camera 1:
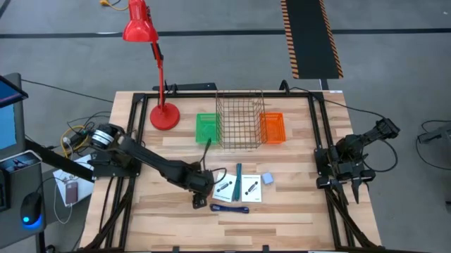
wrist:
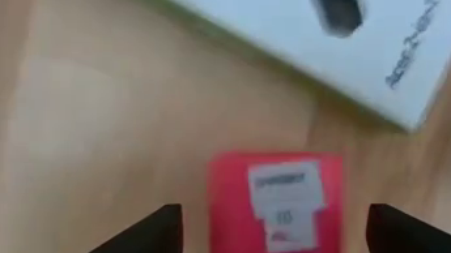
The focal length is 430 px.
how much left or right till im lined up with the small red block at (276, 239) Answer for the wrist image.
About 0.2 centimeters to the left, I think.
